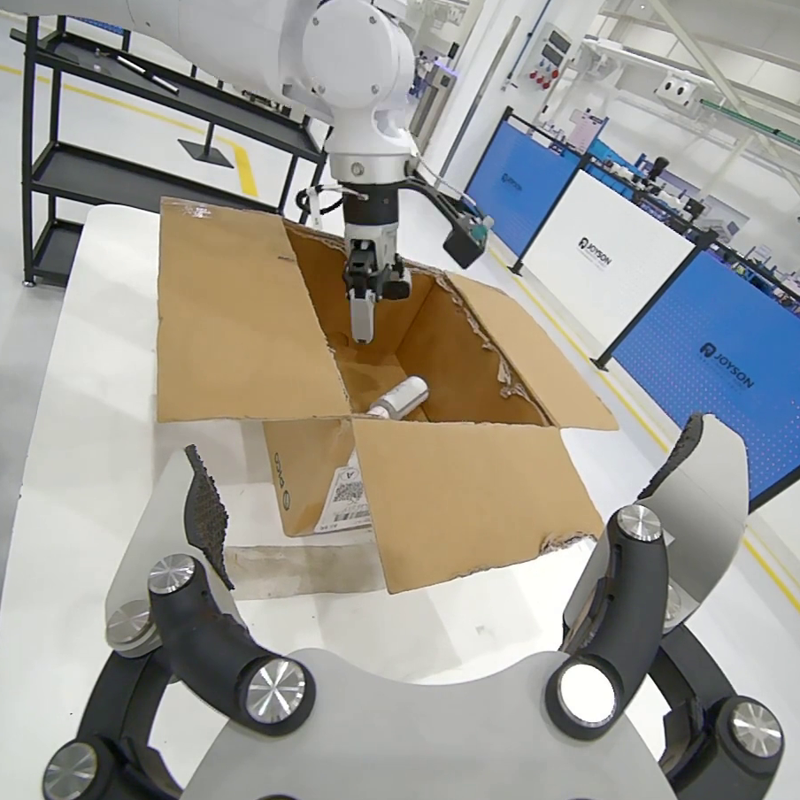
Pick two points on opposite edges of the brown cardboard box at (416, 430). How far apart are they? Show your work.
Real span ≈ 34.4 cm
Edges: (158, 347), (581, 484)
Span in pixels = √((581 − 158)² + (484 − 347)²) = 445 px
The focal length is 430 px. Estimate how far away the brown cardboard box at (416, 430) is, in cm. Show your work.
Depth = focal length × real span ÷ span in pixels = 430 × 34.4 ÷ 445 = 33.2 cm
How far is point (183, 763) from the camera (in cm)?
27.2
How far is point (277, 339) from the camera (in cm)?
33.2
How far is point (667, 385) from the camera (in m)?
3.016
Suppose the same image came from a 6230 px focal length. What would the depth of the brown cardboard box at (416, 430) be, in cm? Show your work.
Depth = focal length × real span ÷ span in pixels = 6230 × 34.4 ÷ 445 = 481.6 cm
